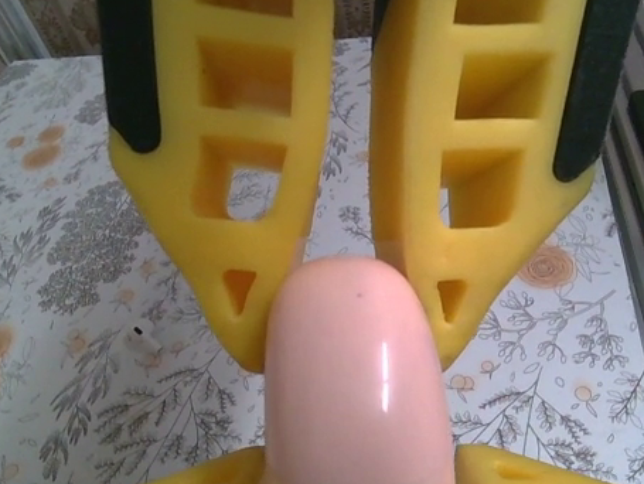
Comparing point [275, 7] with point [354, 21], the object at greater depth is point [354, 21].
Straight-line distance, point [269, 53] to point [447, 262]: 0.034 m.
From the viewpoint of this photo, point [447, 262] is 0.072 m away.
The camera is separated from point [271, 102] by 0.079 m.
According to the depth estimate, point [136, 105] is 0.064 m from the camera.
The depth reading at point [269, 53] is 0.065 m.
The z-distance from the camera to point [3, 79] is 0.733 m.
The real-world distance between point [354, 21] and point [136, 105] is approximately 0.679 m.
